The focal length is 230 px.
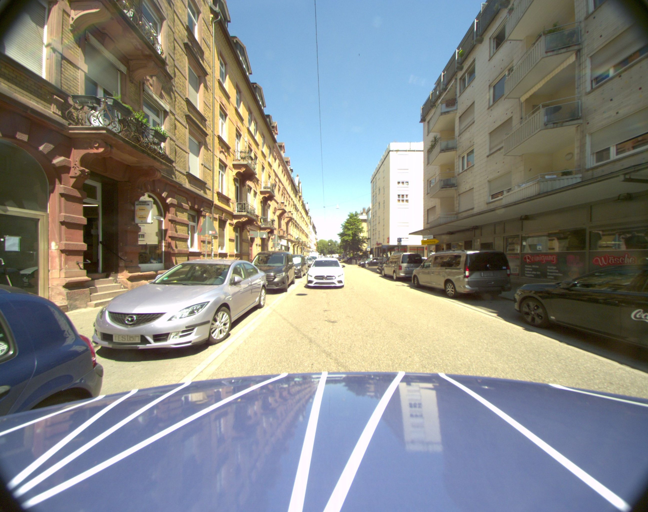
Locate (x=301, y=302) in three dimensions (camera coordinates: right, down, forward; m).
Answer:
(-0.86, 1.57, 8.20)

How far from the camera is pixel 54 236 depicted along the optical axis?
17.8 ft

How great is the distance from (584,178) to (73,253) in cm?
1611

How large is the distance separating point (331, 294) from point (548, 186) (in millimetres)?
9216

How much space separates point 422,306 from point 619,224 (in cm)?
710

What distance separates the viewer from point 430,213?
2085cm

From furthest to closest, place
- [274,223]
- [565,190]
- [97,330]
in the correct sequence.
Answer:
1. [274,223]
2. [565,190]
3. [97,330]

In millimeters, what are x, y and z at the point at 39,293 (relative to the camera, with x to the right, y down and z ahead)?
(-6663, 822, 5303)

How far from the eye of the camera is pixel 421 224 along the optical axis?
114ft

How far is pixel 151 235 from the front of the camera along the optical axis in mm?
9117

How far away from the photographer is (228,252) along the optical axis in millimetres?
15255

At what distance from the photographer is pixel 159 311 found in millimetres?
3315

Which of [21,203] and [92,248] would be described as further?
[92,248]

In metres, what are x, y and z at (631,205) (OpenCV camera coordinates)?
(9.80, -1.69, 7.27)

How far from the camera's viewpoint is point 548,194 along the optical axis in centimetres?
858

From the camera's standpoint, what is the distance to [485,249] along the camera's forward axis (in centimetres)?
1419

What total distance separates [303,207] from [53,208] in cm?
5745

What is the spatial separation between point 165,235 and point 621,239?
72.8 ft

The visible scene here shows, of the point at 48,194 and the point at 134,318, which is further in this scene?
the point at 48,194

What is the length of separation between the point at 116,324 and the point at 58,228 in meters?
4.76

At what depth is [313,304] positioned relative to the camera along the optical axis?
309 inches

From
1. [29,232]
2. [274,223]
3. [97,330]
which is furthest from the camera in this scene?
[274,223]

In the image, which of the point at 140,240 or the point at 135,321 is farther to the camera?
the point at 140,240
